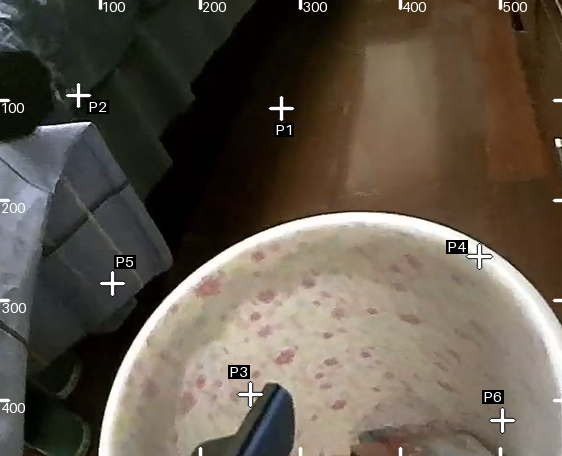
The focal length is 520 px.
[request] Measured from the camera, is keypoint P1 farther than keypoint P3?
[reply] yes
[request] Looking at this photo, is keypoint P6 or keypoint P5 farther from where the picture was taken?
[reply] keypoint P5
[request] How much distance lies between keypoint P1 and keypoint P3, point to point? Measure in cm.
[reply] 95.2 cm
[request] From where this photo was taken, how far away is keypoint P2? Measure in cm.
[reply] 66.4 cm
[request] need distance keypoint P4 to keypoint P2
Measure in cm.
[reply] 62.0 cm
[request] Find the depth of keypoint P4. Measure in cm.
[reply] 21.2 cm
